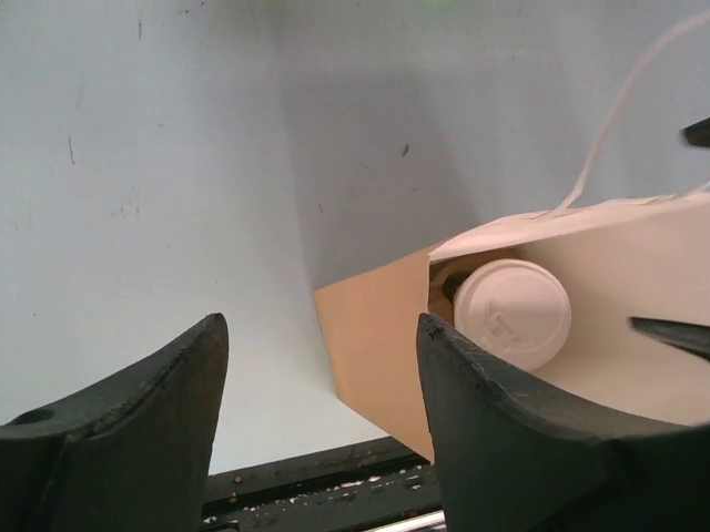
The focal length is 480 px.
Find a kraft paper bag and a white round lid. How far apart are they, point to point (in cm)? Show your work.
Kraft paper bag: at (636, 254), depth: about 34.7 cm
White round lid: at (511, 298), depth: about 37.3 cm
Gap across the image: about 8.9 cm
Depth gap = 37.3 - 34.7 = 2.6 cm
Distance = sqrt(gap across the image^2 + depth gap^2) = sqrt(8.9^2 + 2.6^2) = 9.3 cm
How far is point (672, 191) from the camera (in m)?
0.595
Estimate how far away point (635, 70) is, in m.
0.592
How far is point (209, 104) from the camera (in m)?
0.471
